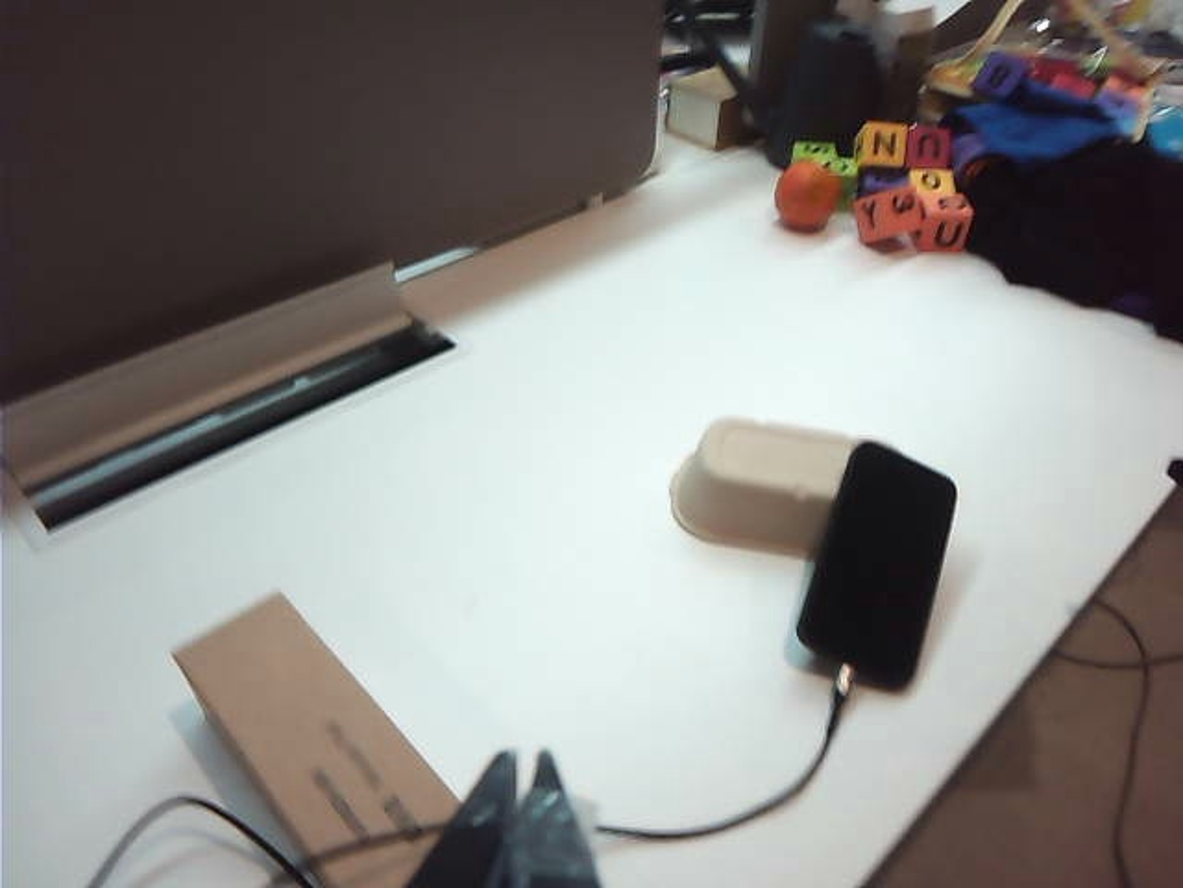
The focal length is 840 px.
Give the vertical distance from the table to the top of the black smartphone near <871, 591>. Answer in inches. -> 2.9 in
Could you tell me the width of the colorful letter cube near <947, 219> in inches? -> 2.1 in
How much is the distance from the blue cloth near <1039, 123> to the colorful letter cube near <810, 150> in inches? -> 10.5 in
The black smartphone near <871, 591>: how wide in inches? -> 3.3 in
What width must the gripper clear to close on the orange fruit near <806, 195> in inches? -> 3.0 in
